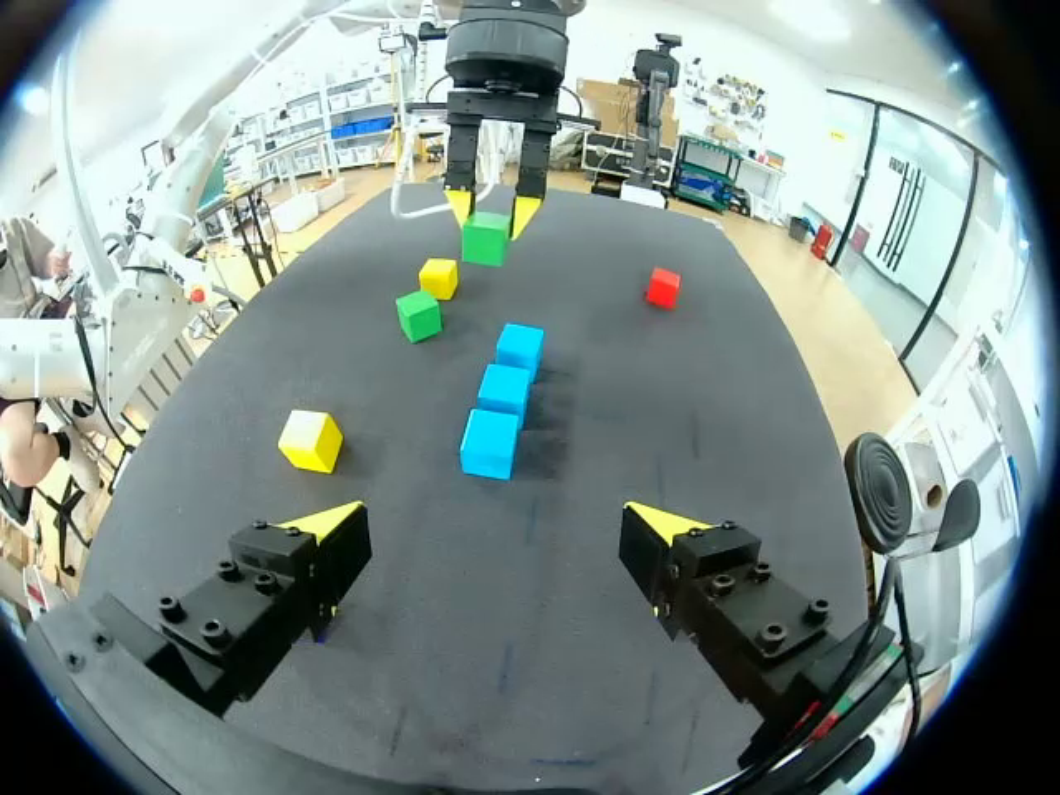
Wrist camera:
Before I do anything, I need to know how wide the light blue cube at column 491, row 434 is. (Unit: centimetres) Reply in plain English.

I'd say 3 cm.

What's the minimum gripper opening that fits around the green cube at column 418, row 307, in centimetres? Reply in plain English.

Roughly 4 cm.

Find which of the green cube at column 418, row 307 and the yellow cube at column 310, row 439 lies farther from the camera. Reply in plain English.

I'd go with the green cube.

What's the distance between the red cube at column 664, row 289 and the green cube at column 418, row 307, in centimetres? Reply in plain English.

Close to 25 cm.

